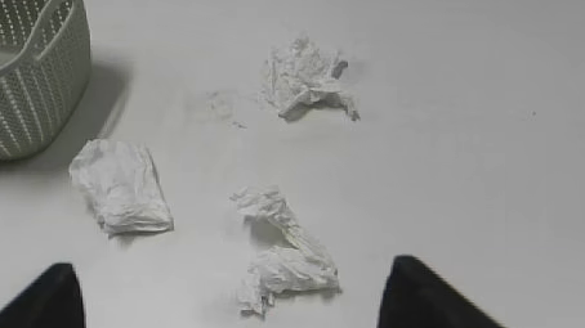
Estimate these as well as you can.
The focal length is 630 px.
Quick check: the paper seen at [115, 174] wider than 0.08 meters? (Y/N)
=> N
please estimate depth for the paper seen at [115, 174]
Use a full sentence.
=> The paper seen at [115, 174] is at a depth of 42.2 centimeters.
